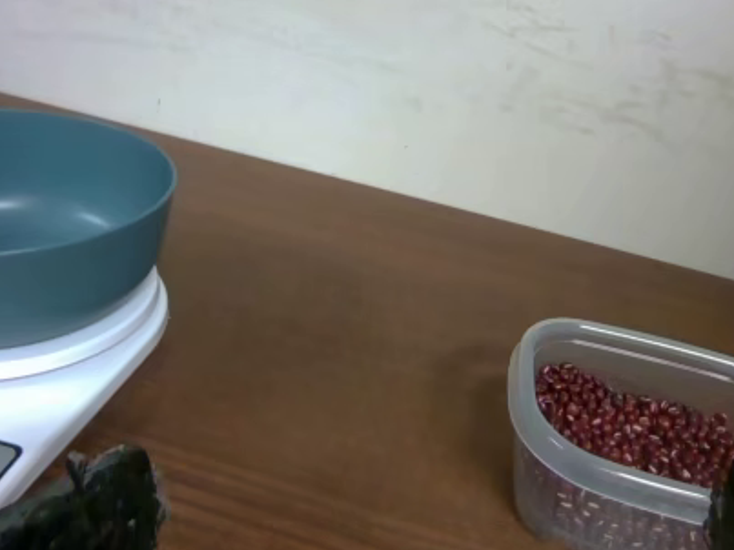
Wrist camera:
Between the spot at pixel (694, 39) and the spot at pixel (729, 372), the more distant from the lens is the spot at pixel (694, 39).
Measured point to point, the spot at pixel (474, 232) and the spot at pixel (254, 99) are 26.3 cm apart.
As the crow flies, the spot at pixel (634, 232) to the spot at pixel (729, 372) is 30.4 cm.
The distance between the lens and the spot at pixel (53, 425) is 28.6 cm.
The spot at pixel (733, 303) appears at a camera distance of 53.9 cm.
